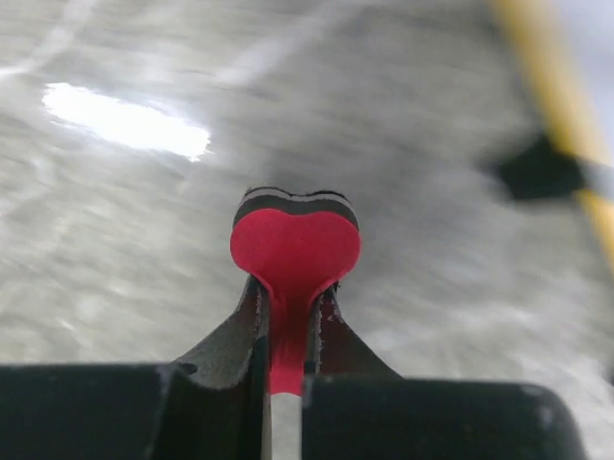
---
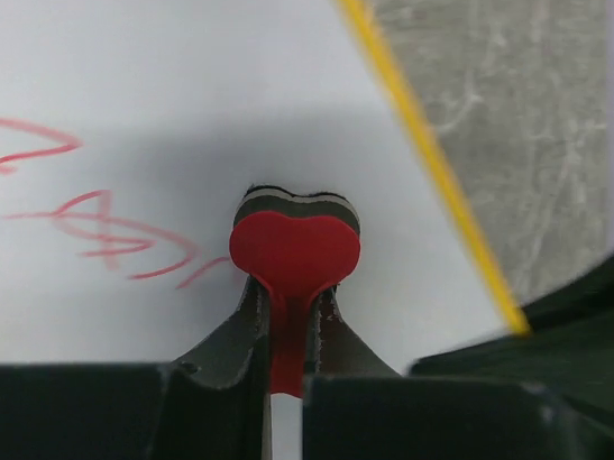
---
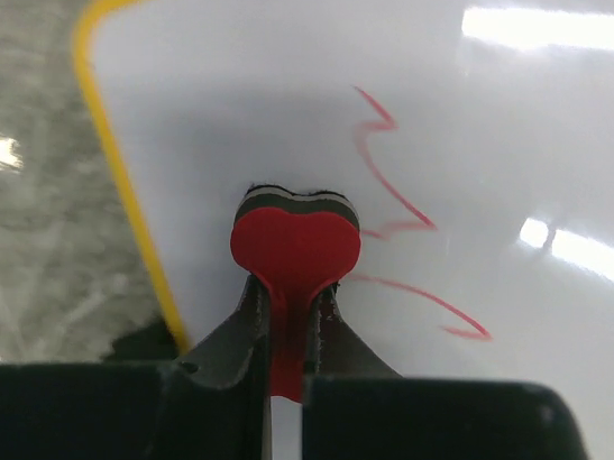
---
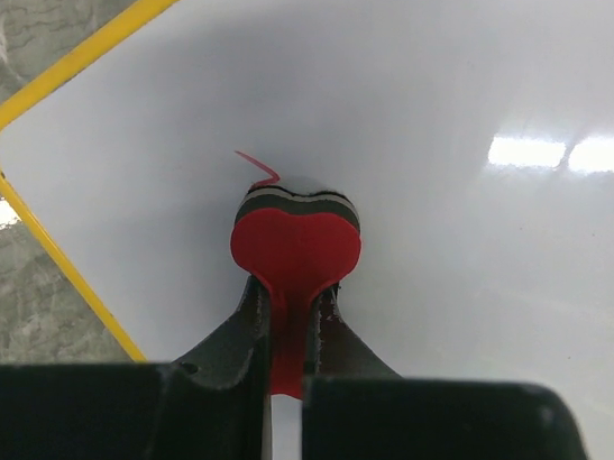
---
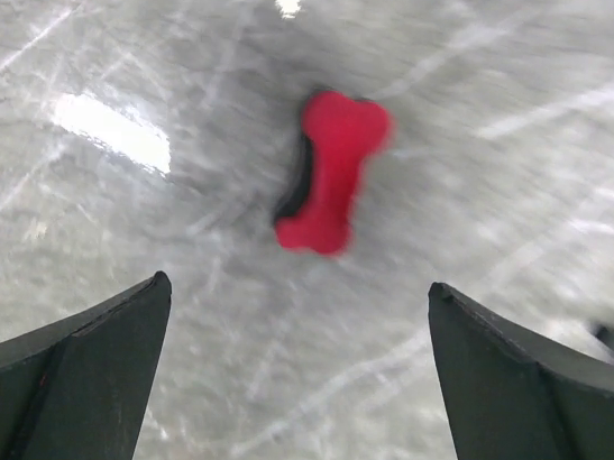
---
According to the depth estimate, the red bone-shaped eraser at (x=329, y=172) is 18.7 cm from the camera.
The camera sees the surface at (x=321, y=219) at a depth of 19.5 cm.
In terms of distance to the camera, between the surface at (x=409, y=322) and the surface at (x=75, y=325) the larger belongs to the surface at (x=409, y=322).
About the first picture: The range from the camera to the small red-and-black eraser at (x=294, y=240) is 12.0 cm.
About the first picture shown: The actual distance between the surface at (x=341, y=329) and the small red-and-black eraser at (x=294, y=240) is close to 2.9 cm.
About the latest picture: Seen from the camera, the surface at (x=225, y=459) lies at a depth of 28.5 cm.
